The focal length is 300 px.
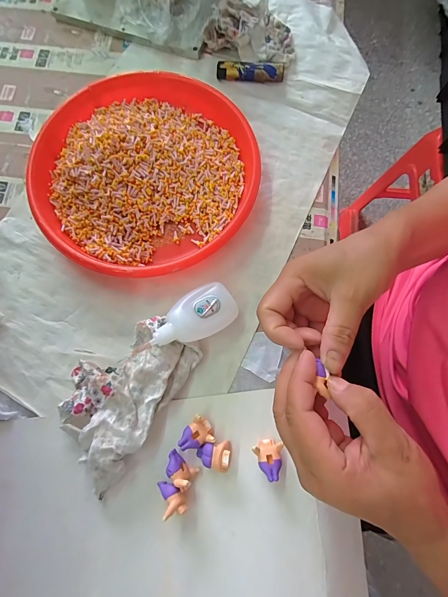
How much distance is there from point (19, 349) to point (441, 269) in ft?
1.42

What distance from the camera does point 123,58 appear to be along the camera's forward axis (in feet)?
1.27

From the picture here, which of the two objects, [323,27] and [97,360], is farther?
[323,27]

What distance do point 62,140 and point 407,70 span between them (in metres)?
1.48

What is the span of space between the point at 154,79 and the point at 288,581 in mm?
505

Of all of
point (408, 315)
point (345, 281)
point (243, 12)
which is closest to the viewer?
point (345, 281)

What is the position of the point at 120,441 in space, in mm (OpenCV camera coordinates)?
(-88, 122, 259)

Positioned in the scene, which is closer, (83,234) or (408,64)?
(83,234)

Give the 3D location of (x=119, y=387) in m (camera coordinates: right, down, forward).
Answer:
(-0.092, 0.078, 0.266)

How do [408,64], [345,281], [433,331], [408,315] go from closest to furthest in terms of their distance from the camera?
[345,281] → [433,331] → [408,315] → [408,64]

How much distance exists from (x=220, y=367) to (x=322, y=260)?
0.454 feet

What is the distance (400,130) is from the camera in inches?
46.10

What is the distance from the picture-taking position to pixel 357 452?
19.3cm

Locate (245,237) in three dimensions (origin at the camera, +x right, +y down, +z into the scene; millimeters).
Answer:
(23, -65, 327)

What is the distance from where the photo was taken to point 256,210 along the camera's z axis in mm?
336

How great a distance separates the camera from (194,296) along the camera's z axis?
28.4 centimetres

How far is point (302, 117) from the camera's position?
0.36m

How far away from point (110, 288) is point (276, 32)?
1.209 feet

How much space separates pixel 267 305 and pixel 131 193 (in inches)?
7.33

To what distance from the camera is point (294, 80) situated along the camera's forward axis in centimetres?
37.1

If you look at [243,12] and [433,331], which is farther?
[243,12]

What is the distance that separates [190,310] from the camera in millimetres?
274

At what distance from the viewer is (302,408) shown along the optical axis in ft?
0.64
